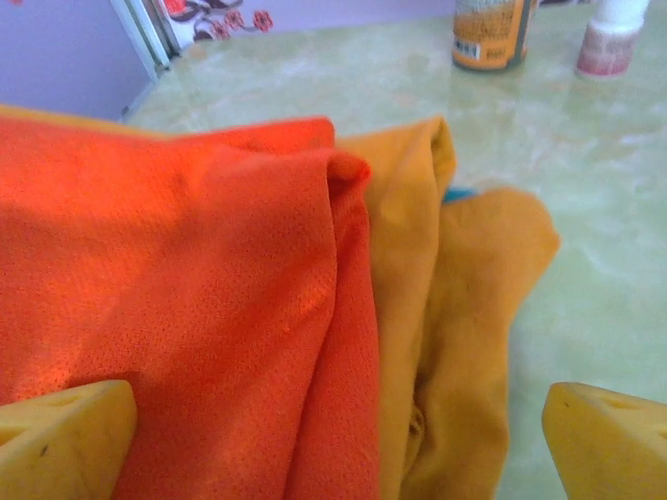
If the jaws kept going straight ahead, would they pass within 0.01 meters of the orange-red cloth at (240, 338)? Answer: No.
